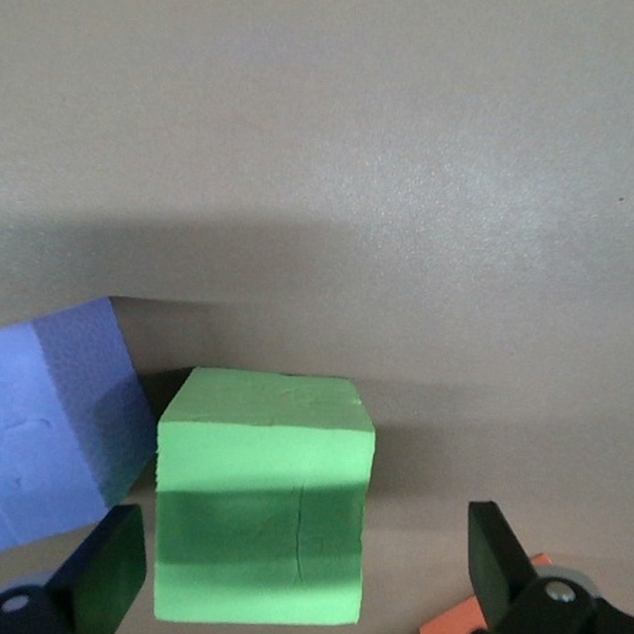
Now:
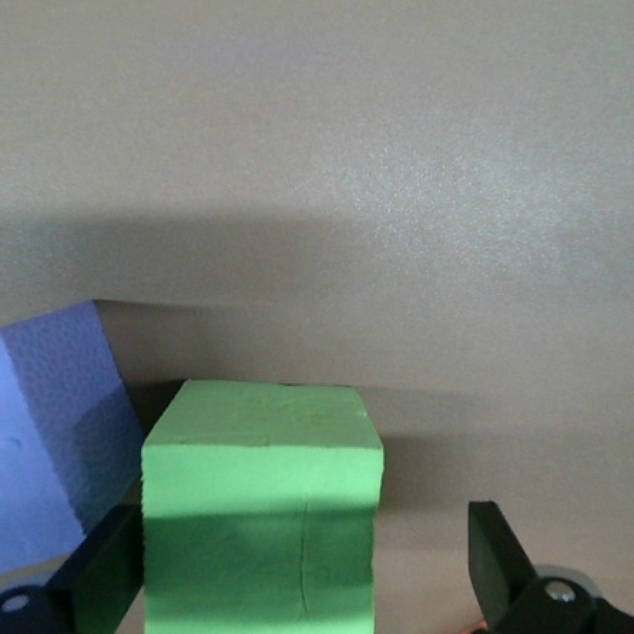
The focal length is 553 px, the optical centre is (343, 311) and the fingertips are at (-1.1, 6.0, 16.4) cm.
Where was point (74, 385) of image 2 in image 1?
[95, 373]
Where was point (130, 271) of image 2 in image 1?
[143, 270]
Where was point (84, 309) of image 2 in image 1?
[102, 305]
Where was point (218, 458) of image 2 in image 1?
[227, 435]
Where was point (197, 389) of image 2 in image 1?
[206, 376]
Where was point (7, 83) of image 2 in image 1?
[30, 95]
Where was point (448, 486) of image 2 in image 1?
[437, 470]
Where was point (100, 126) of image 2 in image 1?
[116, 135]
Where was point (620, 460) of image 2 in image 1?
[602, 447]
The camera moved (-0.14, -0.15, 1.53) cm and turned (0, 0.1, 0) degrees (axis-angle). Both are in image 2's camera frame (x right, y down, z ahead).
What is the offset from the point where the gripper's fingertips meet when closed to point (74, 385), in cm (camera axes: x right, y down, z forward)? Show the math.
Match in image 1: (95, 373)
Lens distortion: small
Corrected for the turn = (95, 373) rotated by (0, -0.1, 0) degrees = (94, 373)
Parallax in x = 94 - 74 = 20 px
Pixels from centre = 94 - 343 = -249 px
Depth = (focal length × move right - pixels from centre × move ahead) / parallax = (553 × (-0.14) - (-249) × 1.53) / 20 = (-77.42 - (-380.97)) / 20 = 303.55 / 20 = 15.2 cm
Right of the camera = (x - centre x) × depth / focal length = (74 - 343) × 15.2 / 553 = -7.4 cm
Down from the camera = (y - centre y) × depth / focal length = (385 - 311) × 15.2 / 553 = 2.0 cm
Offset = (right, down, depth) - fingertips = (-7.4, 2.0, 15.2) - (-1.1, 6.0, 16.4) = (-6.3, -4.0, -1.2) cm
Would the fingertips close on that exact spot? no
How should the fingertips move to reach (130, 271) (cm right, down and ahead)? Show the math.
Match in image 1: (143, 270)
Lens distortion: small
Corrected for the turn = (143, 270) rotated by (0, -0.1, 0) degrees = (142, 270)
Parallax in x = 142 - 130 = 12 px
Pixels from centre = 142 - 343 = -201 px
Depth = (focal length × move right - pixels from centre × move ahead) / parallax = (553 × (-0.14) - (-201) × 1.53) / 12 = (-77.42 - (-307.53)) / 12 = 230.11 / 12 = 19.2 cm
Right of the camera = (x - centre x) × depth / focal length = (130 - 343) × 19.2 / 553 = -7.4 cm
Down from the camera = (y - centre y) × depth / focal length = (271 - 311) × 19.2 / 553 = -1.4 cm
Offset = (right, down, depth) - fingertips = (-7.4, -1.4, 19.2) - (-1.1, 6.0, 16.4) = (-6.3, -7.4, 2.8) cm
Would the fingertips close on that exact spot? no
